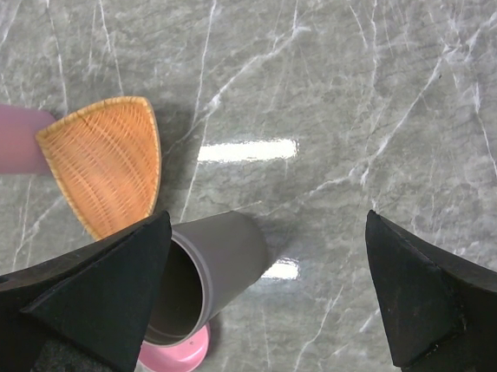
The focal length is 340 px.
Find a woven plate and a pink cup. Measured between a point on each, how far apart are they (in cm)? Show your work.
Woven plate: pixel (102, 153), depth ~ 50.4 cm
Pink cup: pixel (17, 153), depth ~ 48.0 cm
Difference in the image plane ~ 11.0 cm
Depth difference = 50.4 - 48.0 = 2.4 cm
Straight-line distance = sqrt(difference in the image plane**2 + depth difference**2) = sqrt(11.0**2 + 2.4**2) = 11.3 cm
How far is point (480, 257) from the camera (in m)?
0.366
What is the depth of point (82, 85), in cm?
52.3
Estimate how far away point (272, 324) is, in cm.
44.0
